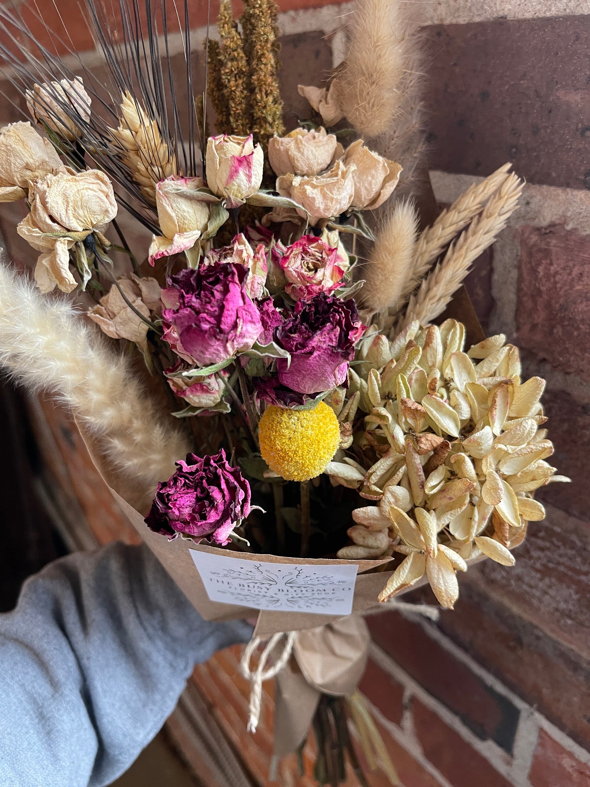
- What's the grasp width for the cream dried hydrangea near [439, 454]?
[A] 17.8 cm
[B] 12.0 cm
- [B] 12.0 cm
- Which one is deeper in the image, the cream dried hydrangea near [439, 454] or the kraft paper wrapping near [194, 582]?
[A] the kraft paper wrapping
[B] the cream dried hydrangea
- [A] the kraft paper wrapping
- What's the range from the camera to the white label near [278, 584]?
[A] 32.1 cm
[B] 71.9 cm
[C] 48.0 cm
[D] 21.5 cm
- [A] 32.1 cm
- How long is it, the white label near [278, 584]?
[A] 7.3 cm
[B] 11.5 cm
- [A] 7.3 cm
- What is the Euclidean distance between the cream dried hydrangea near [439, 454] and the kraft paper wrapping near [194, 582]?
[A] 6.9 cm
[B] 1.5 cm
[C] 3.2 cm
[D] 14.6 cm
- [D] 14.6 cm
